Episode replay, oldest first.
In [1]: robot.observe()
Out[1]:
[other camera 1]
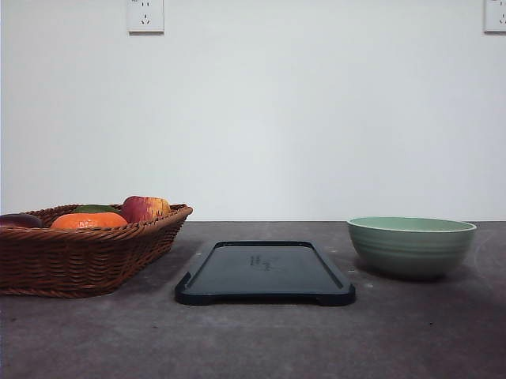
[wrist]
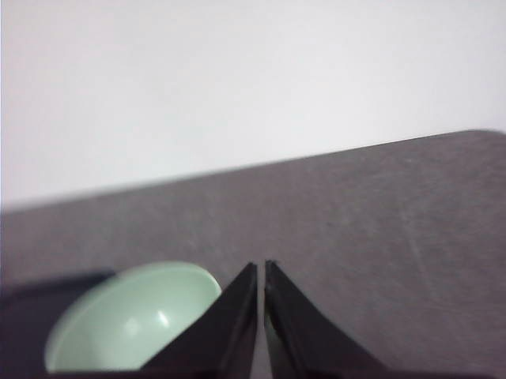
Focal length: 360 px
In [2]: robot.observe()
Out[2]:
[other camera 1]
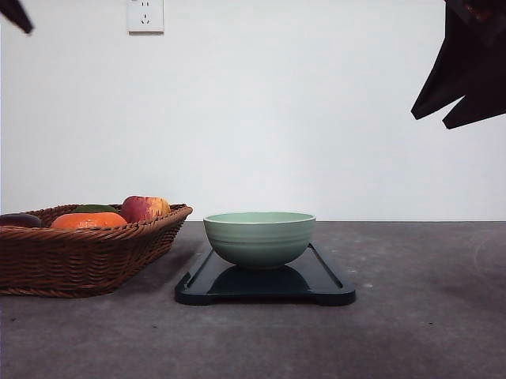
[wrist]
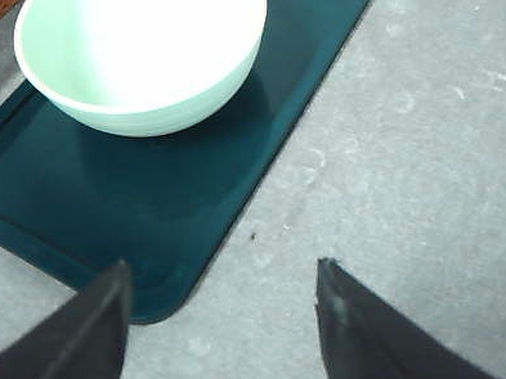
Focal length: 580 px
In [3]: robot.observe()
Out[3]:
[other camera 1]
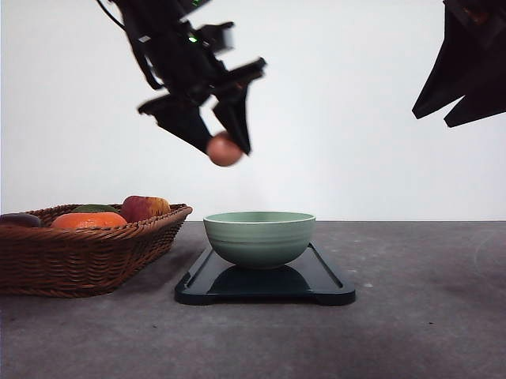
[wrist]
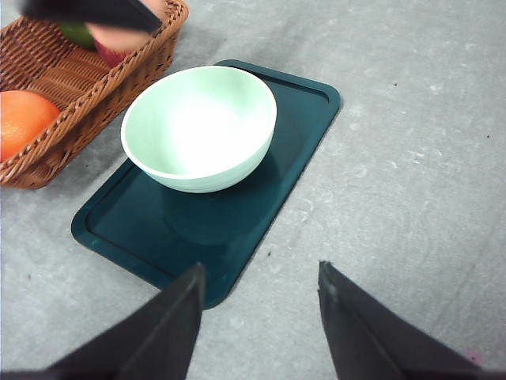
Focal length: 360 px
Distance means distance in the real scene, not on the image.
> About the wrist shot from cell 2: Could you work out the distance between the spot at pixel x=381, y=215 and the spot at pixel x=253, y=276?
7 centimeters
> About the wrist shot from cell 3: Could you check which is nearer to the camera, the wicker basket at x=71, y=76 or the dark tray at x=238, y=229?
the dark tray
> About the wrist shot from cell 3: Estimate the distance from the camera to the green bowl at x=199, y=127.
36 centimeters
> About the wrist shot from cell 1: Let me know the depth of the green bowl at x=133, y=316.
36 centimeters
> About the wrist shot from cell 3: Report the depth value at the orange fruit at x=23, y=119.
32 centimeters
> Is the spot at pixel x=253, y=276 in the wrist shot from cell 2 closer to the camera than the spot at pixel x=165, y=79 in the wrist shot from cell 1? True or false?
true
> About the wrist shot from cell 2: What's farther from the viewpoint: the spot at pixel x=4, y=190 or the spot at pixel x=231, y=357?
the spot at pixel x=4, y=190
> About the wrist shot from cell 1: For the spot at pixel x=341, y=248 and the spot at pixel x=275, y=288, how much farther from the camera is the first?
31 centimeters
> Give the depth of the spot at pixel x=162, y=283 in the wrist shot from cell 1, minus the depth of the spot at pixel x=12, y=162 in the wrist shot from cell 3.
7 centimeters
